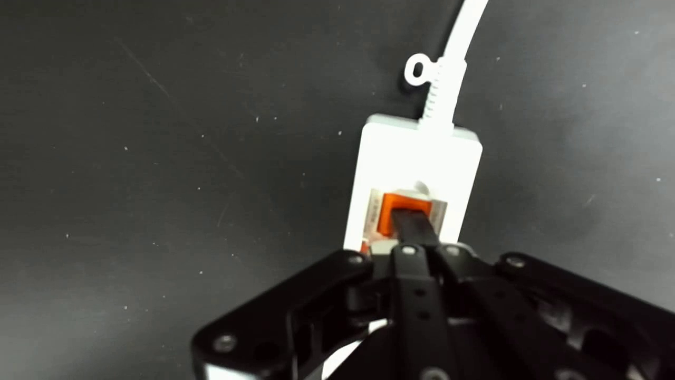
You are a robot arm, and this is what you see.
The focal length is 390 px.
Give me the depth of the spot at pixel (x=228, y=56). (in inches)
approx. 7.9 inches
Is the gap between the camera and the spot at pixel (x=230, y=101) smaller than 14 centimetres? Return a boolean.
false
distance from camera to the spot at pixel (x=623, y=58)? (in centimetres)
approx. 16.9 centimetres
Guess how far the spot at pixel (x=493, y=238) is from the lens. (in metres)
approx. 0.205 metres
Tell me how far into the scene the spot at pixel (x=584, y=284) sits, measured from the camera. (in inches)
approx. 4.3 inches
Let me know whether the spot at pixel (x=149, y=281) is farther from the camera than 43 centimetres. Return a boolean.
false
